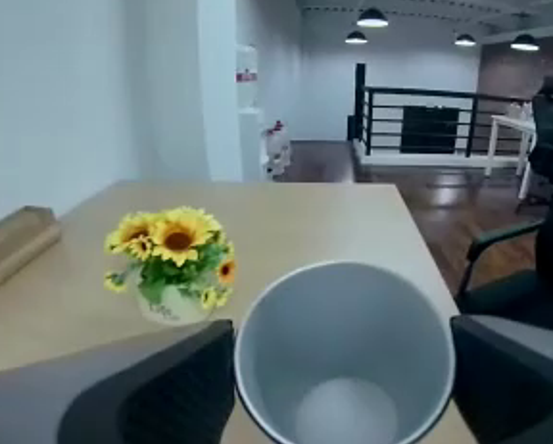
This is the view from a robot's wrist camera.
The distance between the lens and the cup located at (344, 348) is 10.8 centimeters.
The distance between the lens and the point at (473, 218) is 209.9 centimeters.
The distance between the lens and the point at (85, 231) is 70.7 centimeters.
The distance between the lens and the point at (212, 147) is 127.2 centimeters.
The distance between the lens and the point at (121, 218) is 75.5 centimeters.
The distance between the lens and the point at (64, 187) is 78.7 centimeters.
